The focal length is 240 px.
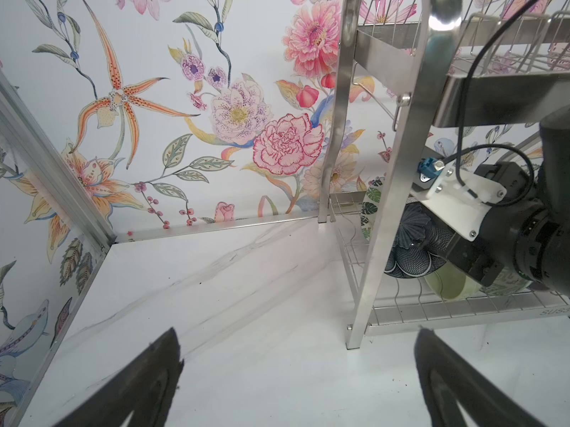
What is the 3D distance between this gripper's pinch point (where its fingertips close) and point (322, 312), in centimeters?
34.5

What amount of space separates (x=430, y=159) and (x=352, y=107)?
33.5cm

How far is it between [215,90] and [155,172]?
0.210 meters

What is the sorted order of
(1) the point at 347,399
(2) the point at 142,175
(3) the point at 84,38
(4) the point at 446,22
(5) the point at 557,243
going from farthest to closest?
(2) the point at 142,175 > (3) the point at 84,38 > (1) the point at 347,399 > (5) the point at 557,243 > (4) the point at 446,22

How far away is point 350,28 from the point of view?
277mm

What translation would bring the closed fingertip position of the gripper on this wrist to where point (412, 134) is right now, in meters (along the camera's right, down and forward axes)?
(0.084, -0.100, 0.066)

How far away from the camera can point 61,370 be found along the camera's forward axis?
1.249 ft

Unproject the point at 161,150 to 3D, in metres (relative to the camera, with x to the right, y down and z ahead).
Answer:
(-0.247, -0.119, 0.494)

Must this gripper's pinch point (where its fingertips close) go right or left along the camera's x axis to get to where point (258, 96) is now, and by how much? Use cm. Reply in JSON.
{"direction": "left", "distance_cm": 5.5}

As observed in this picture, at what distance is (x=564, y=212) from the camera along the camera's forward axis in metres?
0.137

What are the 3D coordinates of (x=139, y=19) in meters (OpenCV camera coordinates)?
(-0.218, -0.273, 0.367)

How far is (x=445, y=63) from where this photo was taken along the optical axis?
135 millimetres

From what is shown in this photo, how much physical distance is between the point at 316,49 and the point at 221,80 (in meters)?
0.177

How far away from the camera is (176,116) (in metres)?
0.458

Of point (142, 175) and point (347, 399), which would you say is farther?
point (142, 175)

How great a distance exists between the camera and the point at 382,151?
0.565 meters

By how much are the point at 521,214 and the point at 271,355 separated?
0.350 meters

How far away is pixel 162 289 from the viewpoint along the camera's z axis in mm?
469

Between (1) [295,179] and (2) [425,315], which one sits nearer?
(2) [425,315]

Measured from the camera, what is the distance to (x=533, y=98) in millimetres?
143

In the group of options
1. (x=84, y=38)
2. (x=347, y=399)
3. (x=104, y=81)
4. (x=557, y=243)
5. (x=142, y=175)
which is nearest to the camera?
(x=557, y=243)

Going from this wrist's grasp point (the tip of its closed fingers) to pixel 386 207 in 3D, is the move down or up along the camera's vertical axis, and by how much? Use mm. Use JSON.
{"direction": "up", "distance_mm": 54}

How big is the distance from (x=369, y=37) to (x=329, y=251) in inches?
14.29

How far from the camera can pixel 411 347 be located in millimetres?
369

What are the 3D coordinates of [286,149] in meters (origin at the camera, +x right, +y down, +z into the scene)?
(0.005, -0.132, 0.528)

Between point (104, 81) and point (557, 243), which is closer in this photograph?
point (557, 243)

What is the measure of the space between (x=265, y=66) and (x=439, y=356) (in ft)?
1.514
